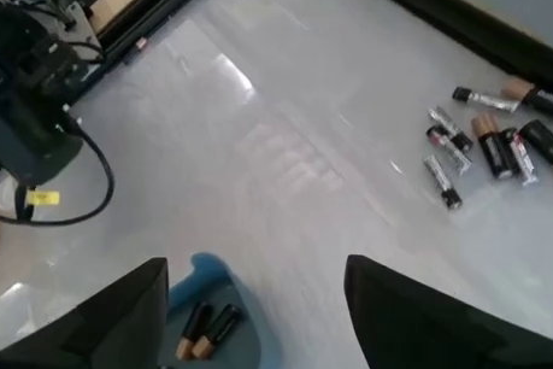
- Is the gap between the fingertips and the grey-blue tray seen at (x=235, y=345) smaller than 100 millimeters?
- No.
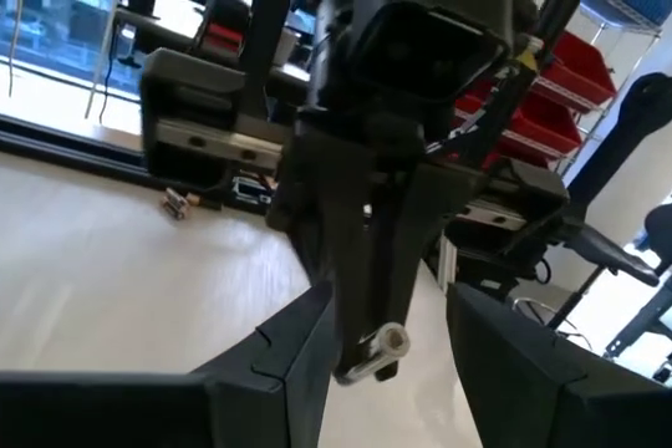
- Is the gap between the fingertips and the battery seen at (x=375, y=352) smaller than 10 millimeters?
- No.
